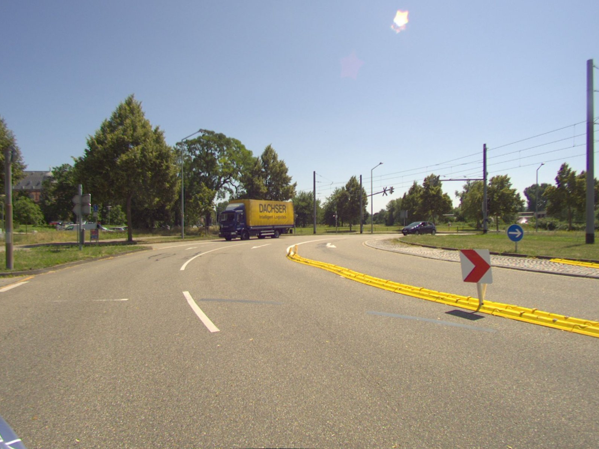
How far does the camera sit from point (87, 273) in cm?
1049

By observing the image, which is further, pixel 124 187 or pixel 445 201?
pixel 445 201

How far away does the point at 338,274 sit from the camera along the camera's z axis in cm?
920

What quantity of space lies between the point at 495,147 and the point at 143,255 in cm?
3401

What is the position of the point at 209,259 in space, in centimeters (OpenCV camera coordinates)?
(-334, 127, 1360)

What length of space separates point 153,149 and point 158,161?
152 cm

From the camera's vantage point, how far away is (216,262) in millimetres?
12372

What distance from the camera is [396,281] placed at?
7.68 meters

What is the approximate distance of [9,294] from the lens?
24.2ft

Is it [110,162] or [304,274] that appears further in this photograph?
[110,162]

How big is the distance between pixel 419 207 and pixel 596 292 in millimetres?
64061

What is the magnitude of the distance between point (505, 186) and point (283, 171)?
37051 millimetres

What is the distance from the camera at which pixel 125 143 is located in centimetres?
2891

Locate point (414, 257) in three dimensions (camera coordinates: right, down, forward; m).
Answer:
(3.82, 1.07, 12.74)

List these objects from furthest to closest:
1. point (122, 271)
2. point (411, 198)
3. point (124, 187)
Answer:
point (411, 198), point (124, 187), point (122, 271)

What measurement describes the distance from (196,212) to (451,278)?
55338 millimetres

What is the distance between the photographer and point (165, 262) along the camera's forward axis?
13.2m

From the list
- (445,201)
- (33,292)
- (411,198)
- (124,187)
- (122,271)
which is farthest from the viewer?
(411,198)

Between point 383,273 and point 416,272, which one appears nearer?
point 383,273

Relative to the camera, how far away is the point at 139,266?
1186 centimetres

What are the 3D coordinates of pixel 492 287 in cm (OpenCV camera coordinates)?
(360, 114, 719)

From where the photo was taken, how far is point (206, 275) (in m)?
9.36

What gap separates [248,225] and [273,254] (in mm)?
18617
